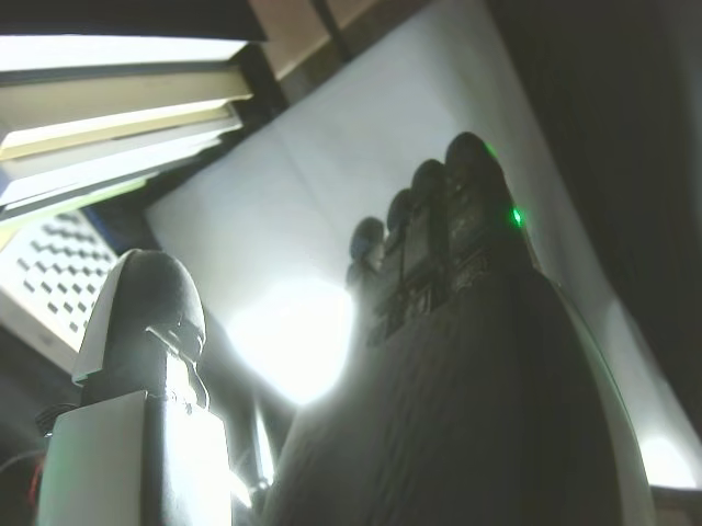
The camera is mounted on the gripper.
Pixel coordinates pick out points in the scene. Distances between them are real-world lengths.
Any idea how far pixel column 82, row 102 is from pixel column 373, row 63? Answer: About 22.7cm
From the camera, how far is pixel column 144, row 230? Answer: About 55.9cm
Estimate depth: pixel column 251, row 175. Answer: About 43.8cm
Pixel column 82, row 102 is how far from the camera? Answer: About 16.6cm
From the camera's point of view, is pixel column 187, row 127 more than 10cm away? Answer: Yes
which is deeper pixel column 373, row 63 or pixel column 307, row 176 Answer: Pixel column 307, row 176
